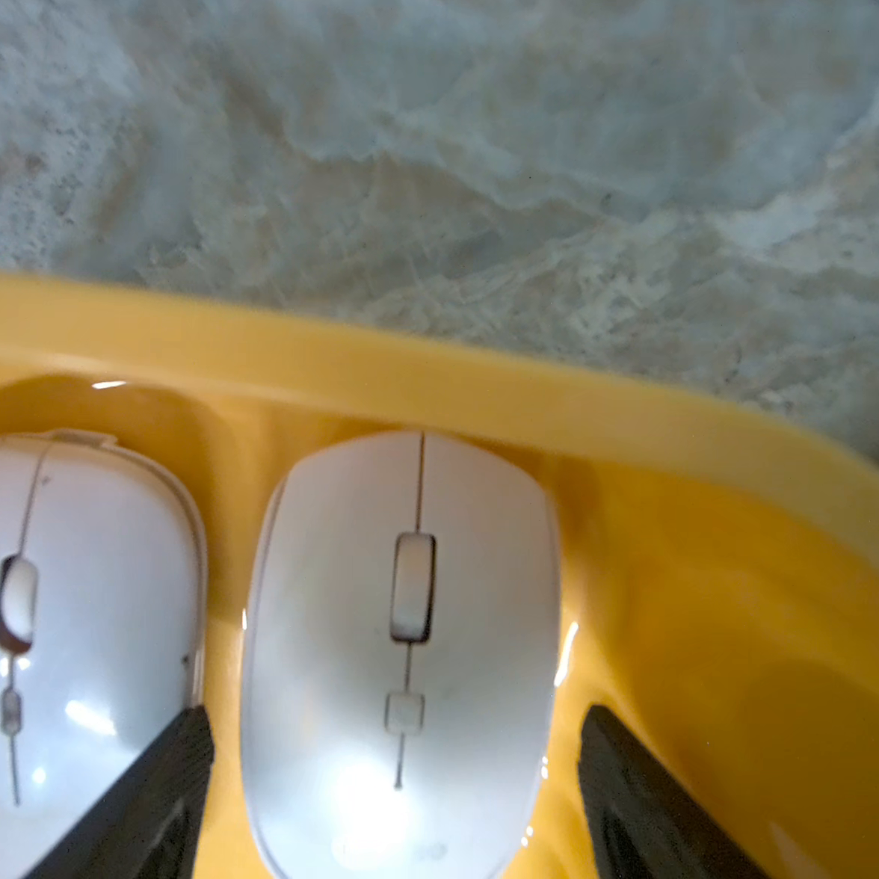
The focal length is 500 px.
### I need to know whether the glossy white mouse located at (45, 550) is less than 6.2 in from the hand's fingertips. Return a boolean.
true

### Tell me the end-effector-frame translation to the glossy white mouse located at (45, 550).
left: 2.4 in, up: 1.3 in, forward: 0.3 in

